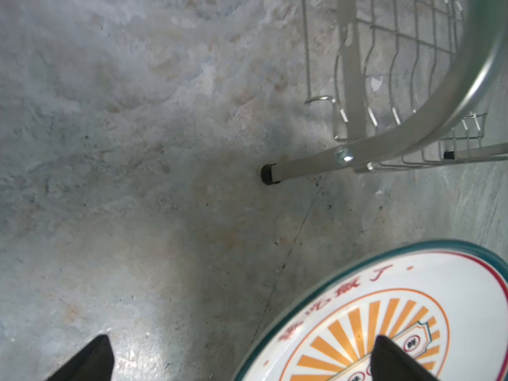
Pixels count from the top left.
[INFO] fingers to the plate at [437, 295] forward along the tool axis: 53 millimeters.
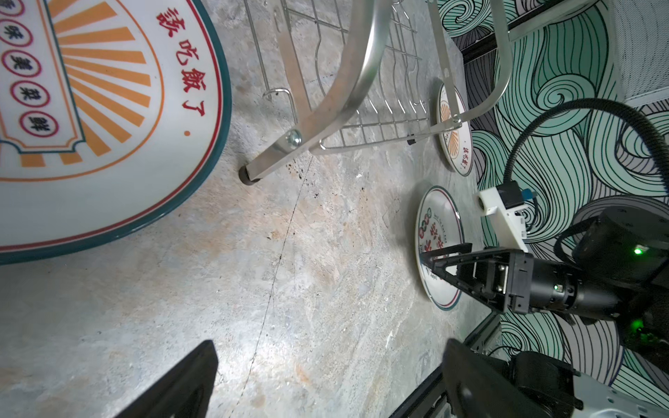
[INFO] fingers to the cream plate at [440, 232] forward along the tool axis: 320 millimeters.
